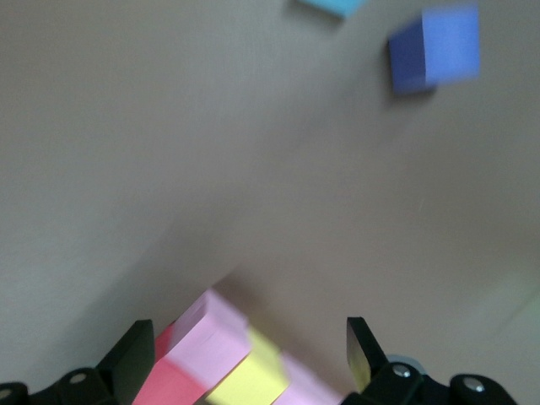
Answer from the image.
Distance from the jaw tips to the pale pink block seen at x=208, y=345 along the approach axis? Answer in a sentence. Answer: The approach-axis offset between the TCP and the pale pink block seen at x=208, y=345 is 14.9 cm.
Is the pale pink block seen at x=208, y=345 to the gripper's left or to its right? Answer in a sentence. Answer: In this image, the pale pink block seen at x=208, y=345 sits on the gripper's left.
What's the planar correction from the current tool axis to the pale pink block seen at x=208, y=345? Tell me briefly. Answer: Go 5.1 cm to the left and 9.9 cm down.
